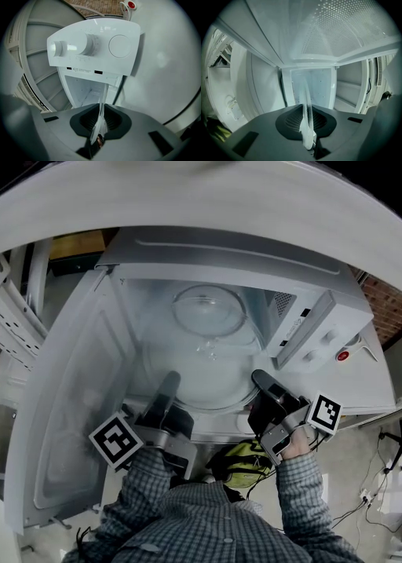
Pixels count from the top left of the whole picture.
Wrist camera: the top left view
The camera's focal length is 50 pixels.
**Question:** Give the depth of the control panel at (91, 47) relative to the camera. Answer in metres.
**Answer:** About 0.070m

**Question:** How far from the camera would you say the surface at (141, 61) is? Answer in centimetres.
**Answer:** About 7.3cm

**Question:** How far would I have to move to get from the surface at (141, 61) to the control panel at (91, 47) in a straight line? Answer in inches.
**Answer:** About 3.9in

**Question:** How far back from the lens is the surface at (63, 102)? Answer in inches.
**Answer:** About 13.8in

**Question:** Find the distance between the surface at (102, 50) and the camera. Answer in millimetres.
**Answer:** About 70mm

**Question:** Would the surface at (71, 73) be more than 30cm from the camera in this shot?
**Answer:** No

